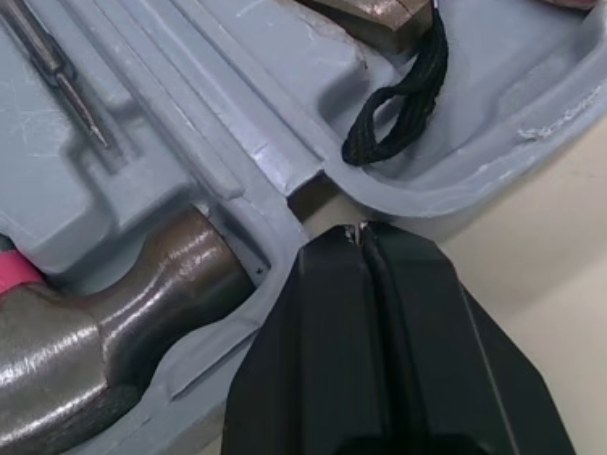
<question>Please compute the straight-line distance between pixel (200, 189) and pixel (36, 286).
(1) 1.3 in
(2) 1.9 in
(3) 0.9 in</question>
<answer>(1) 1.3 in</answer>
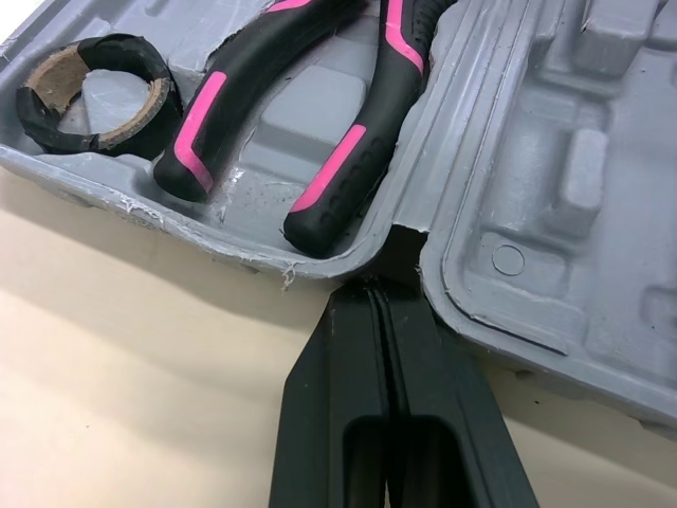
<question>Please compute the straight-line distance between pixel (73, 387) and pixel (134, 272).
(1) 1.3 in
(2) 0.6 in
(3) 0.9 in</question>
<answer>(1) 1.3 in</answer>
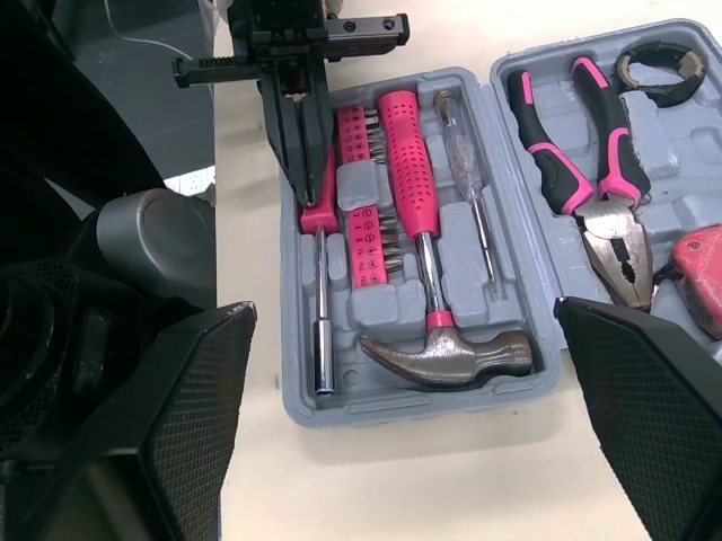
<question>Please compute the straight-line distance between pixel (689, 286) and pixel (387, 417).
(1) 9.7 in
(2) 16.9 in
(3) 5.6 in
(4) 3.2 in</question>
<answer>(3) 5.6 in</answer>
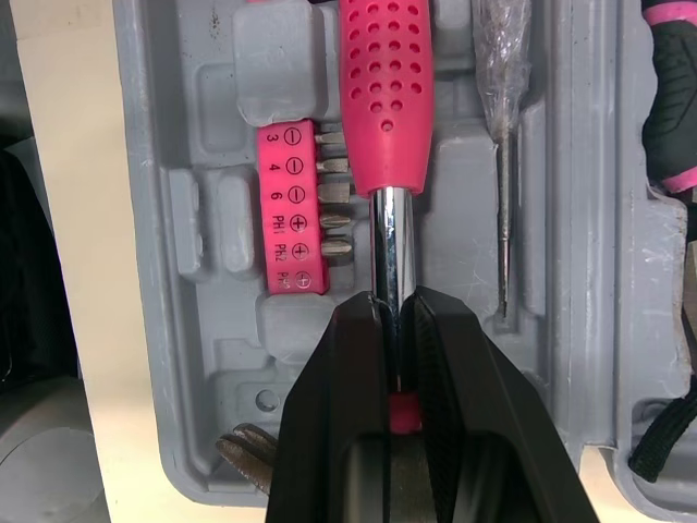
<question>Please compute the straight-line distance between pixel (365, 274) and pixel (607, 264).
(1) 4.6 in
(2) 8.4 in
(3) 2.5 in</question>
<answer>(3) 2.5 in</answer>
